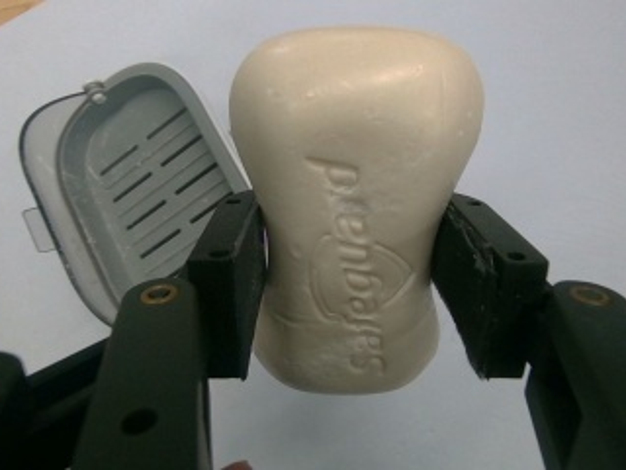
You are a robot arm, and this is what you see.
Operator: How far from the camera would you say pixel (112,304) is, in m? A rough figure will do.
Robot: Roughly 0.19 meters from the viewpoint.
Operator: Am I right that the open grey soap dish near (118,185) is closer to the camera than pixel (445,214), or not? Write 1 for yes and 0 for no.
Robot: 0
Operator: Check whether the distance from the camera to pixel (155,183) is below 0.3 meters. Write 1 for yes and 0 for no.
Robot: 1
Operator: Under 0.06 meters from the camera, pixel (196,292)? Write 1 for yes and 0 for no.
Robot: 0
